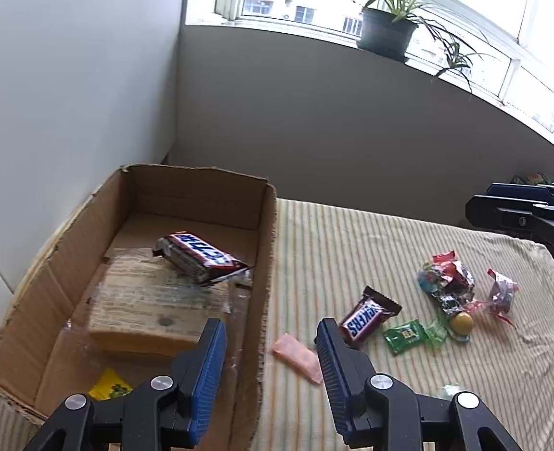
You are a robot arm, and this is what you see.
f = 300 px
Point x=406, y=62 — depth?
About 63.4 cm
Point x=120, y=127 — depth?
About 40.4 cm
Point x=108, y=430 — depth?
About 5.5 cm
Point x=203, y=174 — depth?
About 29.1 cm
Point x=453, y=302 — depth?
About 27.1 cm
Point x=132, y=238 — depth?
About 27.9 cm
